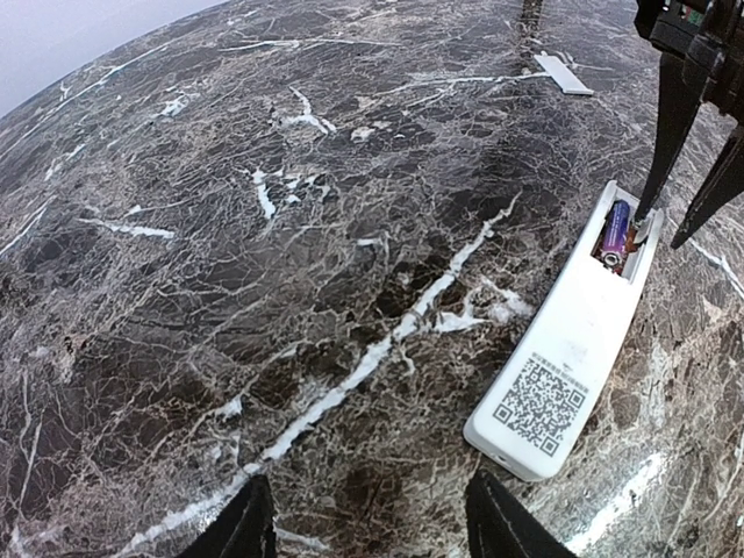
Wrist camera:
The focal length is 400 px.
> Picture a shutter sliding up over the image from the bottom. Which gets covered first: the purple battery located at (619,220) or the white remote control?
the white remote control
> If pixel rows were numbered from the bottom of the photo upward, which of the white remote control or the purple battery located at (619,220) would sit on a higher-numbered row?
the purple battery
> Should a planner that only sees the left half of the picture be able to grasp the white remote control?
no
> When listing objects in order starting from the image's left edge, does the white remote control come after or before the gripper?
after
